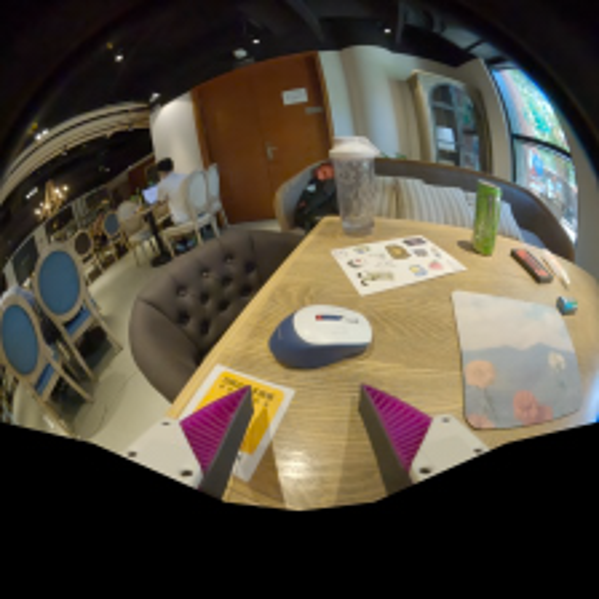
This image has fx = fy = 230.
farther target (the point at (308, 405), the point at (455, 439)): point at (308, 405)
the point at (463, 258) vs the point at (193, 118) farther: point at (193, 118)
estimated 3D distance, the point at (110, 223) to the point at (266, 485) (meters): 4.889
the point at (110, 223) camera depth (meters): 3.112
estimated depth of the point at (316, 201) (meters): 1.183
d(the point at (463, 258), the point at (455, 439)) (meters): 0.406
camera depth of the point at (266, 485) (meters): 0.141
